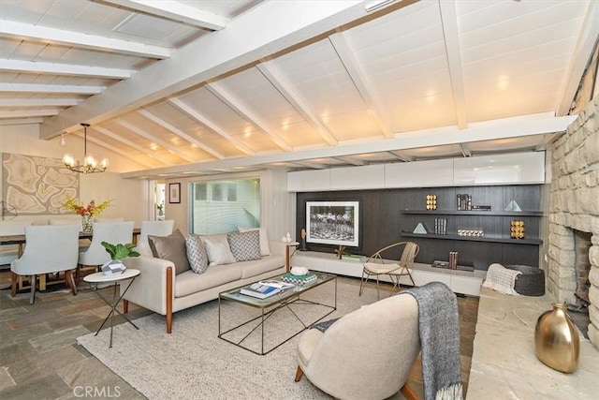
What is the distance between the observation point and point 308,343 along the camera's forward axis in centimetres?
203

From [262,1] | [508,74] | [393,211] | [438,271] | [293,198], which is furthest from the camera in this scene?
[293,198]

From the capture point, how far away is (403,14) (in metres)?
2.35

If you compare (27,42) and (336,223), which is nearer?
(27,42)

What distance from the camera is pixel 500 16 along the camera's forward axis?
7.28 ft

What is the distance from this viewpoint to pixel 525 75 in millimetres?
2748

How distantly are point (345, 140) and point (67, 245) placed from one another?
4.15 meters

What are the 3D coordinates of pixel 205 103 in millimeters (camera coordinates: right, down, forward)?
(-1335, -1368, 4281)

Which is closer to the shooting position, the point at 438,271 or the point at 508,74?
the point at 508,74

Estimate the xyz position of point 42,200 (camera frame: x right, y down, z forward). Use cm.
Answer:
(-527, 2, 619)

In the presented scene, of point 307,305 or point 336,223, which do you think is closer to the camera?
point 307,305

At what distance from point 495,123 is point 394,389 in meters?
3.09

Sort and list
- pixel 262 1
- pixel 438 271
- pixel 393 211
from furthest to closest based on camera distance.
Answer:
pixel 393 211 → pixel 438 271 → pixel 262 1

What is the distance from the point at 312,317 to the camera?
3.45 metres

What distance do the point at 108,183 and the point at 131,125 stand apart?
2504 mm

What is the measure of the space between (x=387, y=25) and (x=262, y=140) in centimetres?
303

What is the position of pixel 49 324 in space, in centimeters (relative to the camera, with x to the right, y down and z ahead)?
(-264, 131, 318)

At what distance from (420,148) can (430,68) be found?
103 cm

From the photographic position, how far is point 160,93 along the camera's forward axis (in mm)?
3318

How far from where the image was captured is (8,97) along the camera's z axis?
4375 mm

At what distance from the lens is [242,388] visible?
2.13 m

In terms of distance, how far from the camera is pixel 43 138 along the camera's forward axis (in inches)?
240

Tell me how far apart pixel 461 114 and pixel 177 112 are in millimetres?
3984
